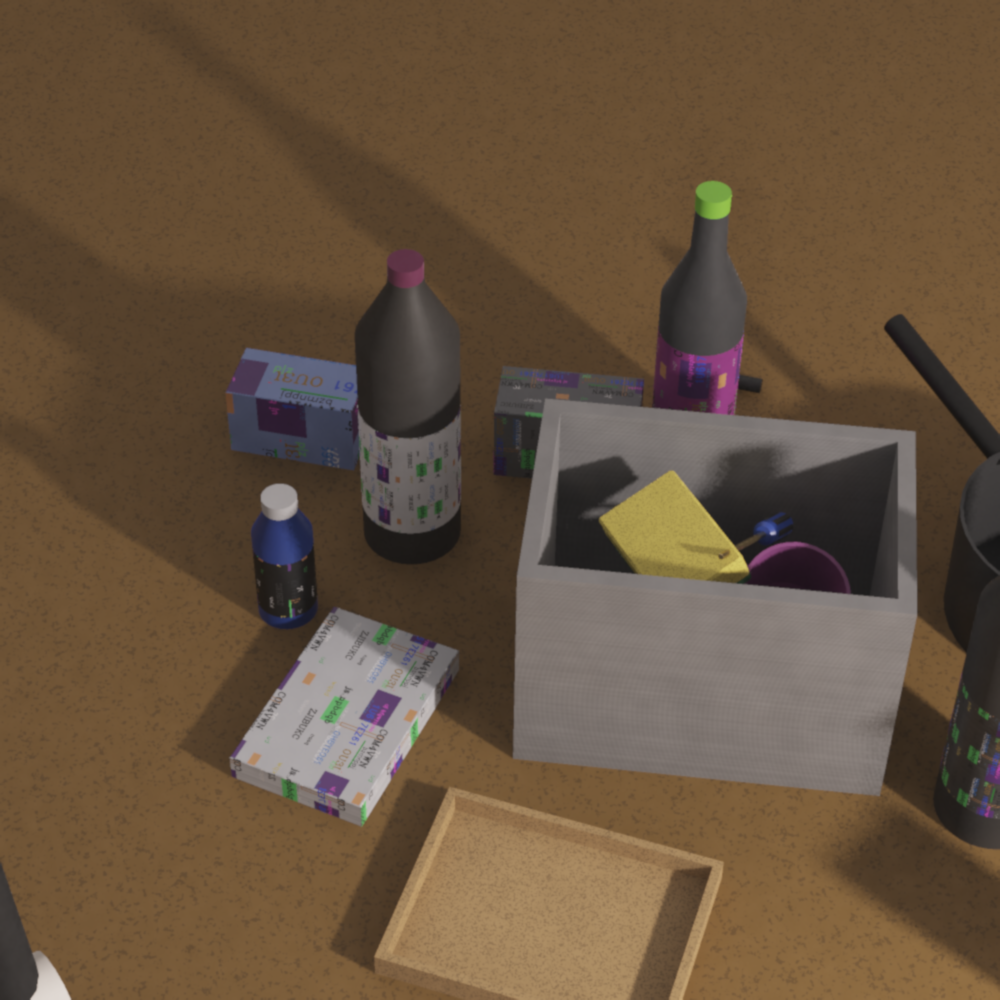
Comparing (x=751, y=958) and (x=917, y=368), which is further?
(x=917, y=368)

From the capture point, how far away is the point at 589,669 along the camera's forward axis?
178.9 centimetres

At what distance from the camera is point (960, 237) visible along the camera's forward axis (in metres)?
2.368

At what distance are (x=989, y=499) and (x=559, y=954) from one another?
1.913 ft

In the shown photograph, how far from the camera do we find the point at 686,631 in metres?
1.744

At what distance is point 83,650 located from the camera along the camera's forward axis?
77.08 inches

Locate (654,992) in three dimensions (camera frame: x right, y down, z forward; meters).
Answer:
(0.116, 0.371, 1.719)

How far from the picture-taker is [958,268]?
2333 millimetres

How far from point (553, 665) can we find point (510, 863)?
0.161 meters

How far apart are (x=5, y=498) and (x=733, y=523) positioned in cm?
67.0

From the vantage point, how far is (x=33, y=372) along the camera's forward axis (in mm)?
2208

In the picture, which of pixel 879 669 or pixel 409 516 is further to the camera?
pixel 409 516

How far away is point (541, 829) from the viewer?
181.8 cm

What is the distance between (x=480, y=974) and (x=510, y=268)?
84.4 cm

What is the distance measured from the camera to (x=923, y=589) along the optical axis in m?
2.017

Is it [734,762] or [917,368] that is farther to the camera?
[917,368]

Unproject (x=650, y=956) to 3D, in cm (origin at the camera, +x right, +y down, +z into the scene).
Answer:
(11.5, 34.8, 174.1)
